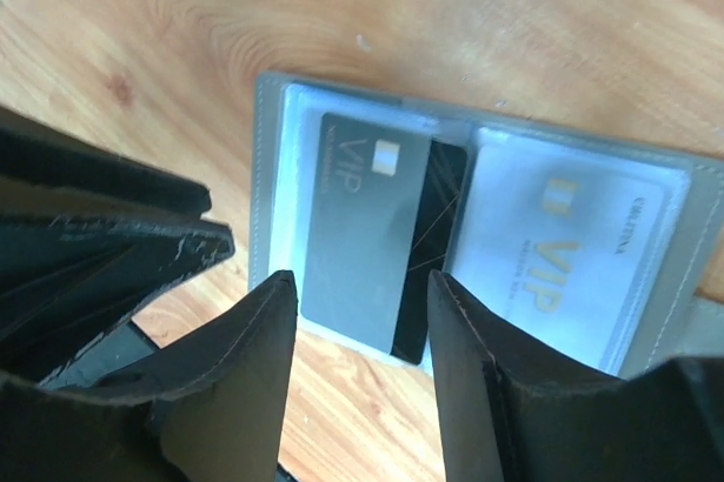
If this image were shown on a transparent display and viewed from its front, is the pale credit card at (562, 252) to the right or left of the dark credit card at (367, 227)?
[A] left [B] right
B
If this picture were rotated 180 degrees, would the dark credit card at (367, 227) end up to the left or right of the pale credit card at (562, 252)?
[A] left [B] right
B
